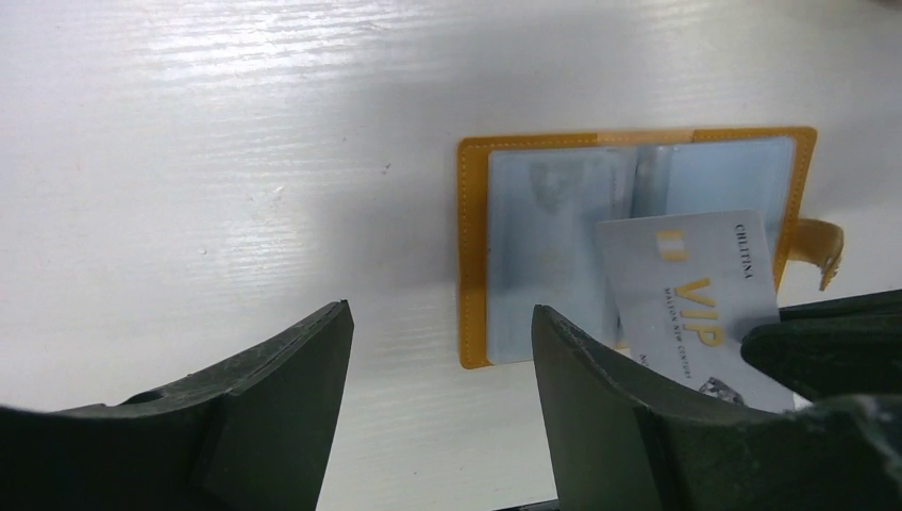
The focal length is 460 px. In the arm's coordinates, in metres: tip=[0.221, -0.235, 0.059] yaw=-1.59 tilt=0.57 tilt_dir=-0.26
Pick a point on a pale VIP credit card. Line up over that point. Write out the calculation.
Pale VIP credit card: at (687, 261)
Spot straight below the gripper: (430, 260)
Error right in the image ≈ 0.080 m
Error up in the image ≈ 0.016 m
Image right, in the arm's axes = (cos(yaw), sin(yaw)) = (cos(-1.59), sin(-1.59)) = (-0.019, -1.000)
Image up, in the arm's axes = (-sin(yaw), cos(yaw)) = (1.000, -0.019)
Move = error right * image right + error up * image up = 0.080 * (-0.019, -1.000) + 0.016 * (1.000, -0.019) = (0.014, -0.080) m
Goal = tip + move = (0.221, -0.235) + (0.014, -0.080) = (0.235, -0.315) m
Length of the move = sqrt(0.014^2 + (-0.080)^2) = 0.081 m
Lined up before the move (within 0.02 m)? 0.081 >= 0.02, so no
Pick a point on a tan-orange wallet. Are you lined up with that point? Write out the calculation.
Tan-orange wallet: at (809, 242)
Spot straight below the gripper: (430, 260)
Error right in the image ≈ 0.179 m
Error up in the image ≈ 0.001 m
Image right, in the arm's axes = (cos(yaw), sin(yaw)) = (cos(-1.59), sin(-1.59)) = (-0.019, -1.000)
Image up, in the arm's axes = (-sin(yaw), cos(yaw)) = (1.000, -0.019)
Move = error right * image right + error up * image up = 0.179 * (-0.019, -1.000) + 0.001 * (1.000, -0.019) = (-0.002, -0.179) m
Goal = tip + move = (0.221, -0.235) + (-0.002, -0.179) = (0.219, -0.414) m
Length of the move = sqrt((-0.002)^2 + (-0.179)^2) = 0.179 m
Lined up (within 0.02 m)? 0.179 >= 0.02, so no
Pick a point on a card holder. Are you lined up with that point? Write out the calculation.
Card holder: at (543, 183)
Spot straight below the gripper: (430, 260)
Error right in the image ≈ 0.047 m
Error up in the image ≈ 0.031 m
Image right, in the arm's axes = (cos(yaw), sin(yaw)) = (cos(-1.59), sin(-1.59)) = (-0.019, -1.000)
Image up, in the arm's axes = (-sin(yaw), cos(yaw)) = (1.000, -0.019)
Move = error right * image right + error up * image up = 0.047 * (-0.019, -1.000) + 0.031 * (1.000, -0.019) = (0.030, -0.048) m
Goal = tip + move = (0.221, -0.235) + (0.030, -0.048) = (0.251, -0.283) m
Length of the move = sqrt(0.030^2 + (-0.048)^2) = 0.057 m
Lined up (within 0.02 m)? 0.057 >= 0.02, so no
